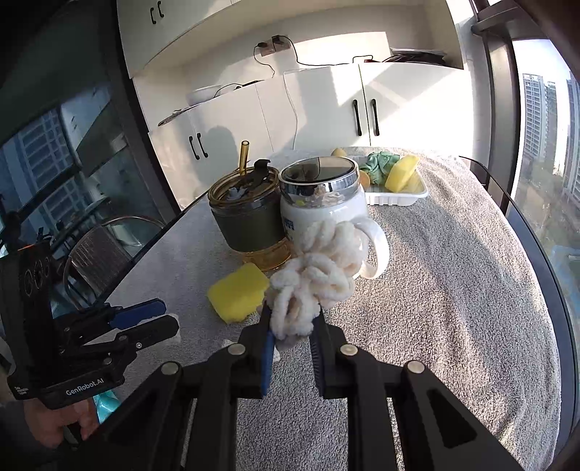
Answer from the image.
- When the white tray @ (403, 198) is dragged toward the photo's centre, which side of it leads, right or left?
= left
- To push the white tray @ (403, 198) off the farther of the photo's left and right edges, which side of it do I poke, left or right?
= right
